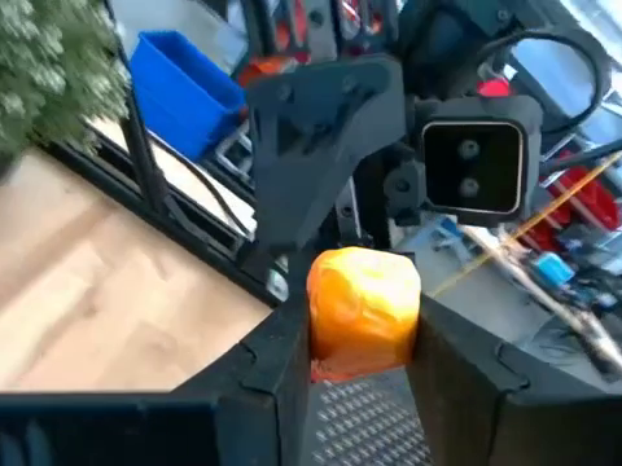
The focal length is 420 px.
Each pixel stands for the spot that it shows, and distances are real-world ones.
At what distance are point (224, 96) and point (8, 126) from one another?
207.8cm

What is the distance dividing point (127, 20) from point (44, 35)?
111.56 inches

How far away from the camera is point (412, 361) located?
0.299 feet

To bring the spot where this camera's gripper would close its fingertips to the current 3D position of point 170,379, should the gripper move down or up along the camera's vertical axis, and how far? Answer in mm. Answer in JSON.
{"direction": "down", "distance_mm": 121}

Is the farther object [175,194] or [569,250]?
[569,250]

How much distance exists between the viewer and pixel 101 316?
0.392 metres

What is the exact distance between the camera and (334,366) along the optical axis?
9.0cm

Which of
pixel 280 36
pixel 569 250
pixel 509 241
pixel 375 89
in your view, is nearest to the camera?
pixel 375 89

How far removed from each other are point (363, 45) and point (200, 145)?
6.852 ft

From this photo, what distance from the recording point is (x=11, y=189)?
0.419 meters

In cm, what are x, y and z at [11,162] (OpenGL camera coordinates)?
(-29.1, 6.9, -40.2)

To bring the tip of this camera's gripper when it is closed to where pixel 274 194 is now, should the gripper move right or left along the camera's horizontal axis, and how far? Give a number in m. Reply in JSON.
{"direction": "left", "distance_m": 0.022}

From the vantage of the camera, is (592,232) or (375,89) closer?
(375,89)

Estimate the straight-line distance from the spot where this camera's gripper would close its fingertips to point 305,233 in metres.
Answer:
0.024

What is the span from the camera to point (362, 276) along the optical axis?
87mm

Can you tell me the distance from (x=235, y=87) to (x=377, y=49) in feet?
7.375

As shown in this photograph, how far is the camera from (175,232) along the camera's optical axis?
518 millimetres

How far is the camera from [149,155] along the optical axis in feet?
1.569

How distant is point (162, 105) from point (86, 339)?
1.907 metres

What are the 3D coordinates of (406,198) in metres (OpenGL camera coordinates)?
(0.043, 0.015, -0.188)

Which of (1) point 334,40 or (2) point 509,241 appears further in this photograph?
(2) point 509,241

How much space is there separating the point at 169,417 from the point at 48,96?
1.206ft

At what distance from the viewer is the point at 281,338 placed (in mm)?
75

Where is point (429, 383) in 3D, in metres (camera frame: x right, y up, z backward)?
(0.024, -0.030, -0.082)

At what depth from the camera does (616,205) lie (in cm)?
502.8

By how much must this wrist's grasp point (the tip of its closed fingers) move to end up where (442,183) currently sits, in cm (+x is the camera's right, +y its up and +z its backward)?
(5.1, 4.2, -8.8)

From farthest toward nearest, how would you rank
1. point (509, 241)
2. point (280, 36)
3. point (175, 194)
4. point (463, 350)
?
point (509, 241), point (175, 194), point (280, 36), point (463, 350)
